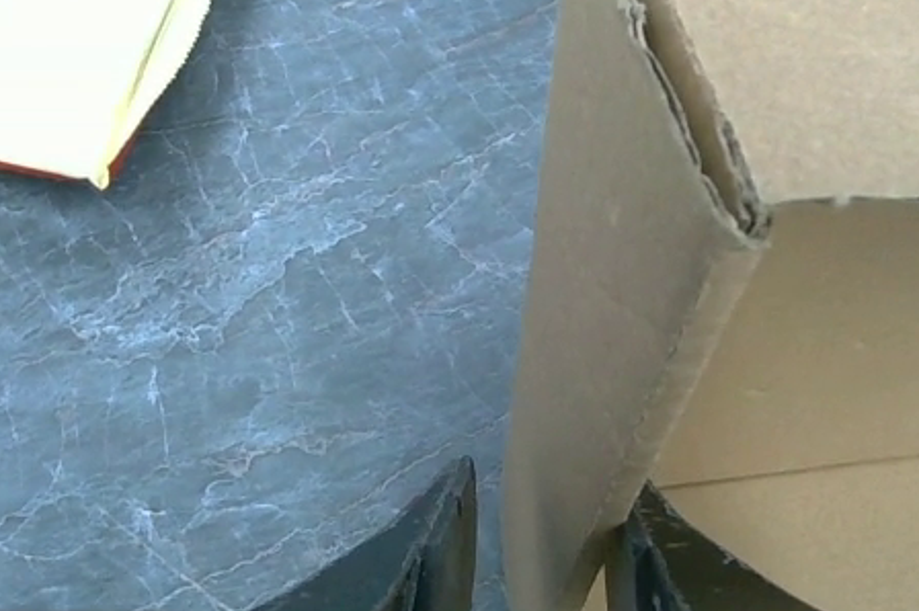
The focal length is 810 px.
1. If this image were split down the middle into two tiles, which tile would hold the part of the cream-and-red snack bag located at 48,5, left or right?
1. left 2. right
1. left
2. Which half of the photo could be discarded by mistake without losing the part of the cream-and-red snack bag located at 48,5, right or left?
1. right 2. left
1. right
